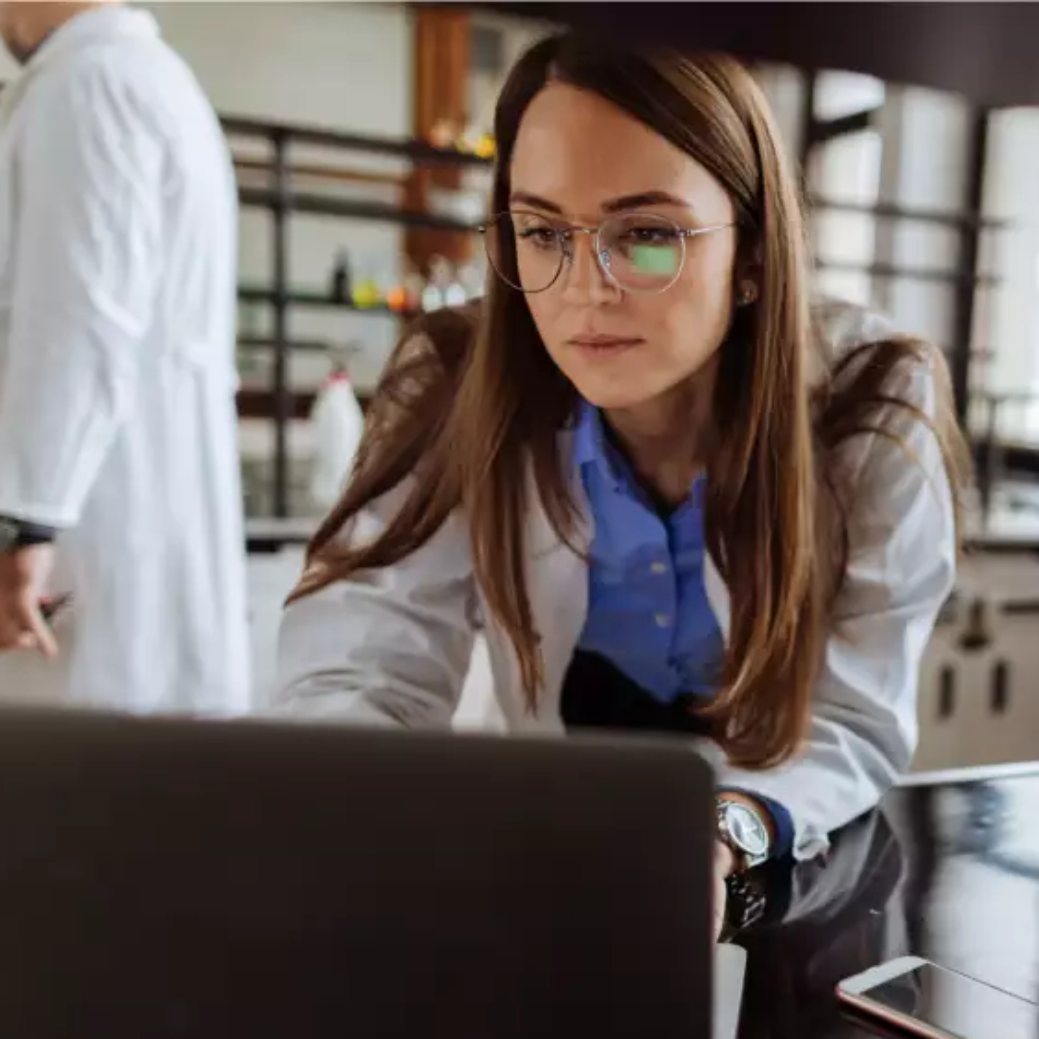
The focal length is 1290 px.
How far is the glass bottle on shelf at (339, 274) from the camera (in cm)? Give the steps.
Edge pixels: (340, 249), (343, 305)
Physical size ~ 14.9 cm
Size in the image = sqrt((343 - 340)**2 + (305 - 249)**2) = 56 px
Distance = focal length * physical size / size in the image = 1290 * 14.9 / 56 = 343.2 cm
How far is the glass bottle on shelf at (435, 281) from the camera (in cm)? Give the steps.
Edge pixels: (439, 257), (431, 311)
Physical size ~ 13.3 cm
Size in the image = sqrt((439 - 431)**2 + (311 - 257)**2) = 55 px
Distance = focal length * physical size / size in the image = 1290 * 13.3 / 55 = 311.9 cm
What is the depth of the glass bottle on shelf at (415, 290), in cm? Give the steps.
Edge pixels: (410, 266), (410, 314)
Physical size ~ 12.5 cm
Size in the image = 314 - 266 = 48 px
Distance = focal length * physical size / size in the image = 1290 * 12.5 / 48 = 335.9 cm
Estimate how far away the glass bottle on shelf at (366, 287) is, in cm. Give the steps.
Edge pixels: (368, 272), (368, 308)
Physical size ~ 9.2 cm
Size in the image = 308 - 272 = 36 px
Distance = focal length * physical size / size in the image = 1290 * 9.2 / 36 = 329.7 cm
